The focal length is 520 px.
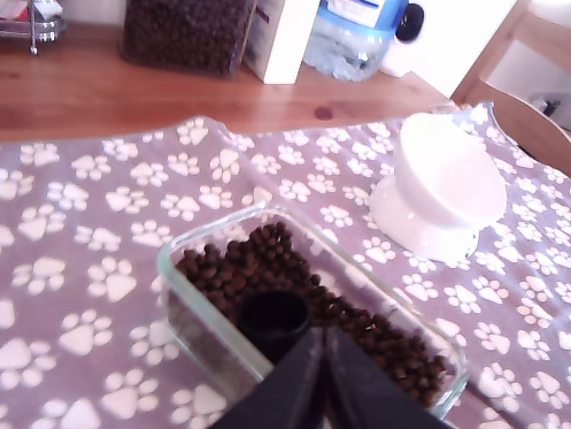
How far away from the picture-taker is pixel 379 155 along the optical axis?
62.9 centimetres

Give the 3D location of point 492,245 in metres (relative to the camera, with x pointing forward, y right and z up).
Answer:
(0.546, 0.220, -0.033)

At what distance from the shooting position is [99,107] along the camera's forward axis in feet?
1.76

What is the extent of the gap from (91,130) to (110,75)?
12.2cm

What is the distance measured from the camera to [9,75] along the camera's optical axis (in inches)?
21.01

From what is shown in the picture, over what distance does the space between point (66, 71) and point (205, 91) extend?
150 mm

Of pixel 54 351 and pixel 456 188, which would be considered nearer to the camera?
pixel 54 351

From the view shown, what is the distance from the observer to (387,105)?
769 mm

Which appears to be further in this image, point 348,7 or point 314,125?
point 348,7

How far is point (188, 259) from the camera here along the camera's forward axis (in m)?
0.33

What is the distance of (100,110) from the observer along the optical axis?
532 mm

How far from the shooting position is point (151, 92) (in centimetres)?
58.9

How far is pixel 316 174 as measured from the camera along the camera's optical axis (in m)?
0.56

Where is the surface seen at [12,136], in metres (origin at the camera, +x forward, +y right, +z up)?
(0.460, -0.234, 0.067)

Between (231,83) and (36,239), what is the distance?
364 millimetres

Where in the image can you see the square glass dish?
(198, 319)

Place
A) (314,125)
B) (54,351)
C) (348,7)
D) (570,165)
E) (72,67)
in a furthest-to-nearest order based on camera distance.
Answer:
(570,165)
(348,7)
(314,125)
(72,67)
(54,351)

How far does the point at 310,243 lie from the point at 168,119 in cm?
26.3
